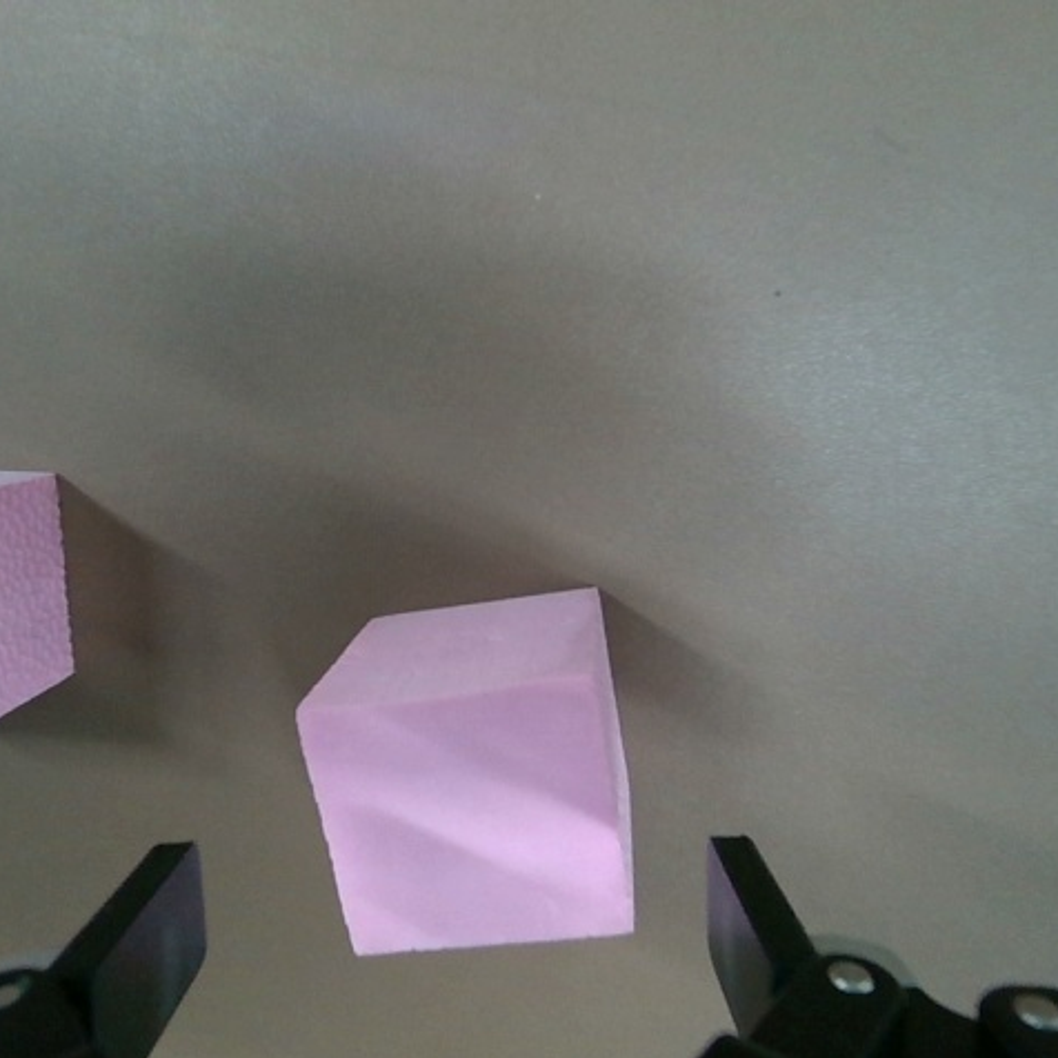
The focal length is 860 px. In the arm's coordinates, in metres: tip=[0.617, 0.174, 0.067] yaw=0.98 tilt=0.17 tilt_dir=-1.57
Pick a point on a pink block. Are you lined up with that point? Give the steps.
Pink block: pixel (474, 774)
Spot straight below the gripper: (463, 832)
Offset right in the picture ~ 0.002 m
Offset up in the picture ~ 0.012 m
Picture right, in the arm's axes = (cos(yaw), sin(yaw)) = (cos(0.98), sin(0.98)) = (0.557, 0.830)
Picture up, in the arm's axes = (-sin(yaw), cos(yaw)) = (-0.830, 0.557)
Move = offset right * picture right + offset up * picture up = 0.002 * (0.557, 0.830) + 0.012 * (-0.830, 0.557) = (-0.009, 0.008) m
Target = tip + move = (0.617, 0.174) + (-0.009, 0.008) = (0.608, 0.182) m
Length of the move = sqrt((-0.009)**2 + 0.008**2) = 0.012 m
Lined up (within 0.02 m)? 0.012 < 0.02, so yes
